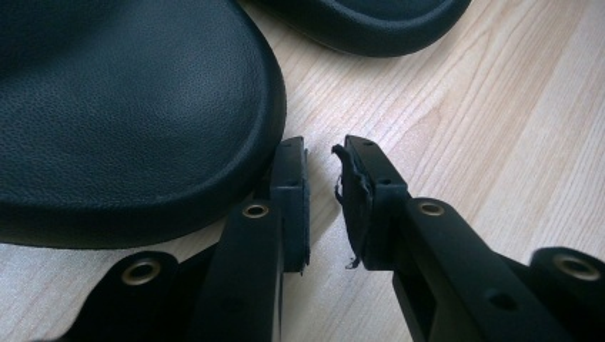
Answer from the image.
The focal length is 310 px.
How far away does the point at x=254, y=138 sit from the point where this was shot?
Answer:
Its depth is about 0.084 m.
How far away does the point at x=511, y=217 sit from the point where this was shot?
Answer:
Its depth is about 0.131 m.
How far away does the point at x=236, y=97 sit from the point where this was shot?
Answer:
Its depth is about 0.086 m.
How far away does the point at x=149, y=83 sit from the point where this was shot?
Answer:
Its depth is about 0.079 m.
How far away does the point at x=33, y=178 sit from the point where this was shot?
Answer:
Its depth is about 0.064 m.
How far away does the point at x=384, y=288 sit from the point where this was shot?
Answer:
Its depth is about 0.112 m.
